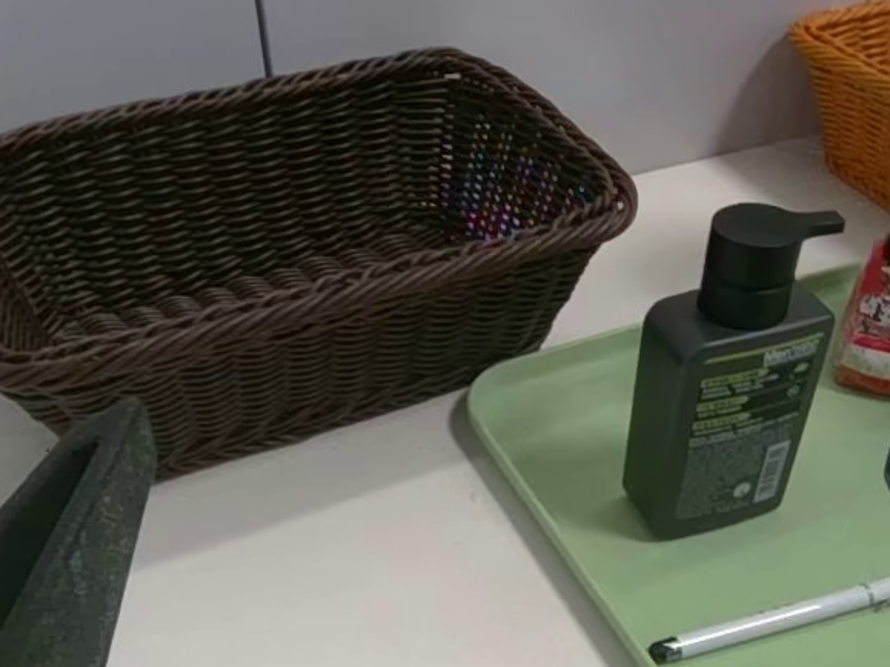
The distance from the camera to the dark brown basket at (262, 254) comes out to 55.6 centimeters.
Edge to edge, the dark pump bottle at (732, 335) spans 6.8 centimeters.
